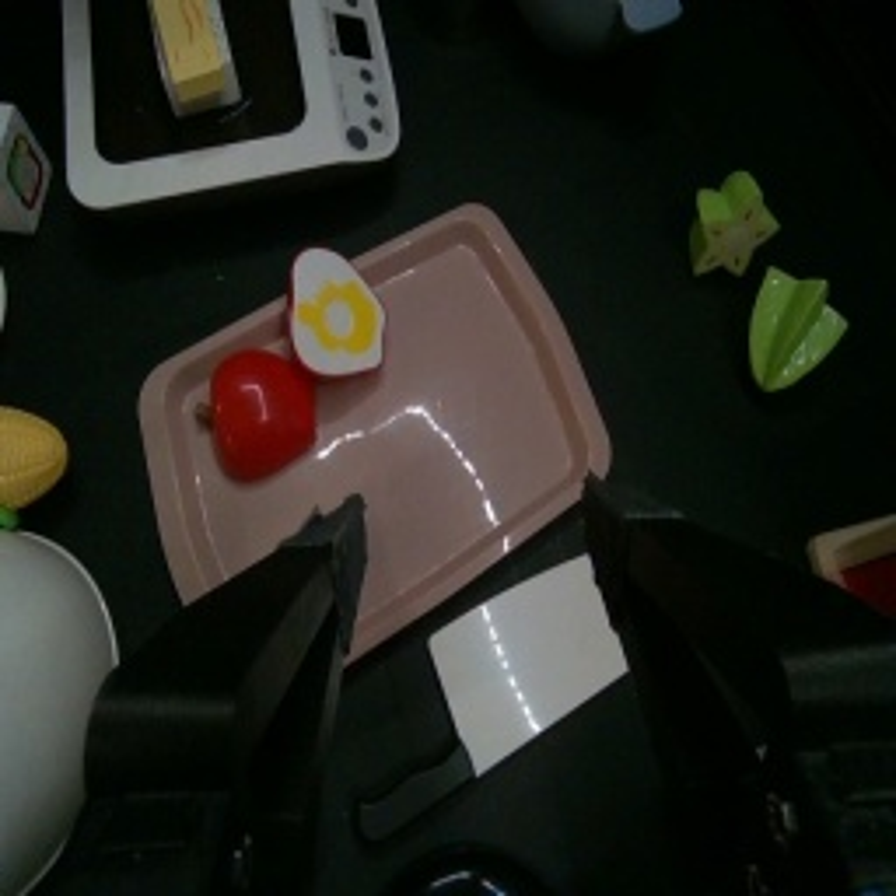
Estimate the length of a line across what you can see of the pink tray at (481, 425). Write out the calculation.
Physical size ≈ 23.2 cm
Edges: (169, 561), (566, 337)
Size in pixels = sqrt((566 - 169)^2 + (561 - 337)^2) = 456 px
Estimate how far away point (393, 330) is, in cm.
32.7
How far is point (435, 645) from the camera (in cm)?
27.7
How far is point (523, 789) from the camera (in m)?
0.26
